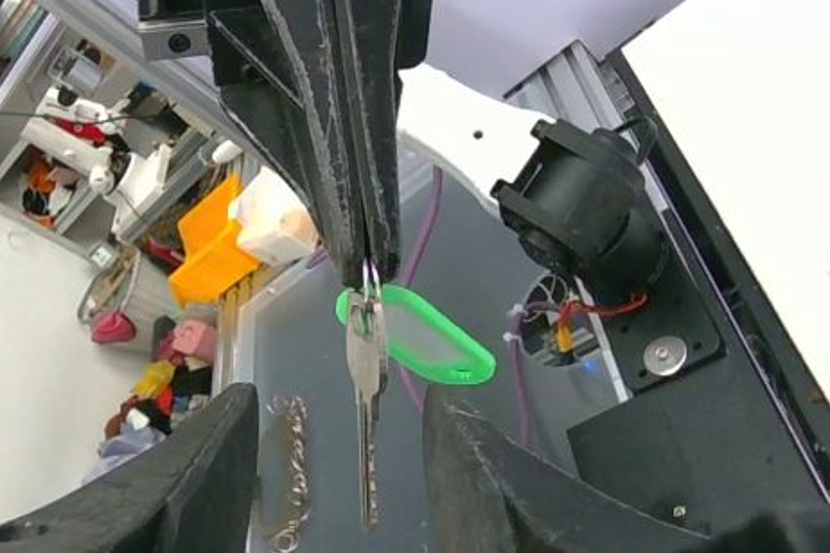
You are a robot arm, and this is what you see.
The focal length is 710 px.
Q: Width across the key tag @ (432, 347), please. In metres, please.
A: 0.015 metres
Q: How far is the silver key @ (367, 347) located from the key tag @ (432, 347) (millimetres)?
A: 19 millimetres
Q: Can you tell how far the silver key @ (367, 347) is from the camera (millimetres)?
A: 145 millimetres
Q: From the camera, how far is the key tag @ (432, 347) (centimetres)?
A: 15.7 centimetres
